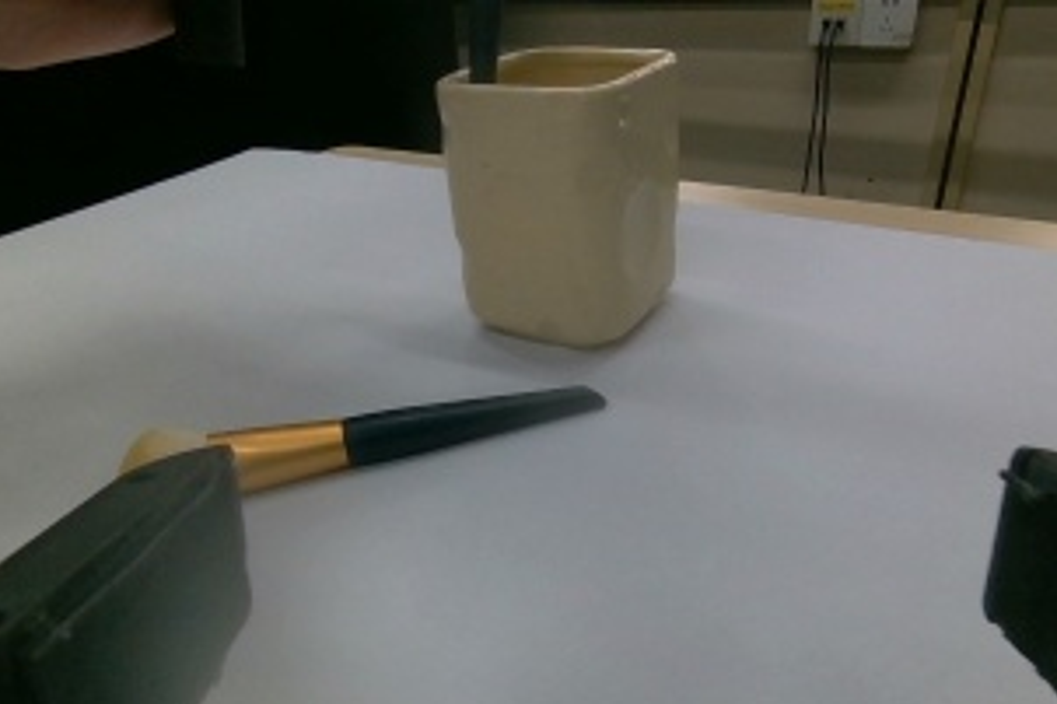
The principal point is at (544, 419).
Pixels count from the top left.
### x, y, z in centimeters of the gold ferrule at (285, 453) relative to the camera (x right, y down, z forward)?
(-9.0, 1.2, 26.3)

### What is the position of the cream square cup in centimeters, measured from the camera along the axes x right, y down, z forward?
(0.7, -10.4, 27.5)

